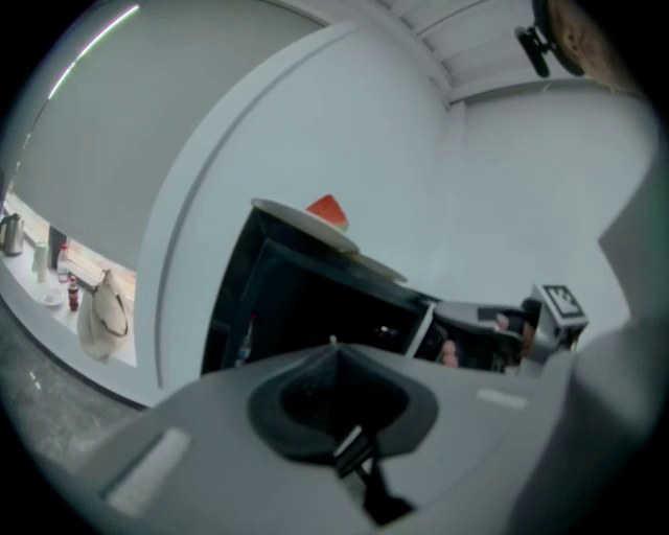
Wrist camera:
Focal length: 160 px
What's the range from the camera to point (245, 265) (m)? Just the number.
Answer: 0.122
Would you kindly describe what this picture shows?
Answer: A fisheye view of a white-walled room shows a red wedge that looks like watermelon on a pale plate atop a black appliance, with a kettle, bottles and a light-coloured bag along a ledge to the left.
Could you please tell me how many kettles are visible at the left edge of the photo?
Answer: One kettle
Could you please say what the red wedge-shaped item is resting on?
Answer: A pale plate
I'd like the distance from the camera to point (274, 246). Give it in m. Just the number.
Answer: 0.131
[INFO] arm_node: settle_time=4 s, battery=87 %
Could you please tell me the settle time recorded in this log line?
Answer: The recorded settle time is 4 s.
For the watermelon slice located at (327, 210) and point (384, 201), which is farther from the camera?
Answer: point (384, 201)
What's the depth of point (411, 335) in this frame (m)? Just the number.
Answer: 0.309
